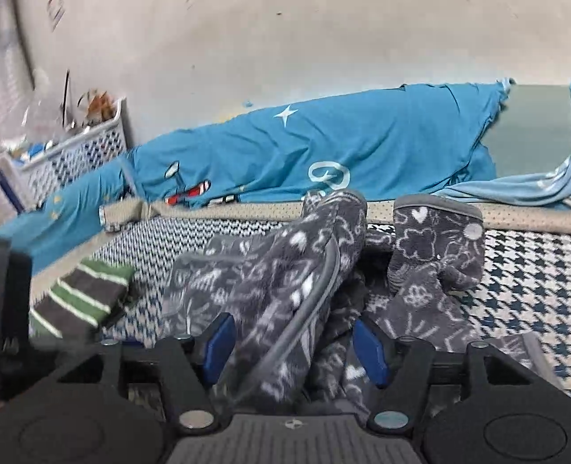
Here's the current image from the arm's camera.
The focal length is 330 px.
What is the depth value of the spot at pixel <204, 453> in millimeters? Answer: 45 millimeters.
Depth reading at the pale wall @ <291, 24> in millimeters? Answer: 523 millimeters.
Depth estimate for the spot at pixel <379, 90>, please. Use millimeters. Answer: 460 millimeters.
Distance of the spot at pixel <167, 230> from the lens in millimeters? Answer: 665 millimeters.
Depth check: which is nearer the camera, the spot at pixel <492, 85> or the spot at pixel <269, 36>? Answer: The spot at pixel <492, 85>.
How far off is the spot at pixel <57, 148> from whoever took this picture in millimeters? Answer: 728 millimeters.
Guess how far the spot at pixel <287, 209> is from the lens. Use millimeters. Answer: 549 millimeters.
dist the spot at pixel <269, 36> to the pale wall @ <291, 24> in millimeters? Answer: 54 millimeters.
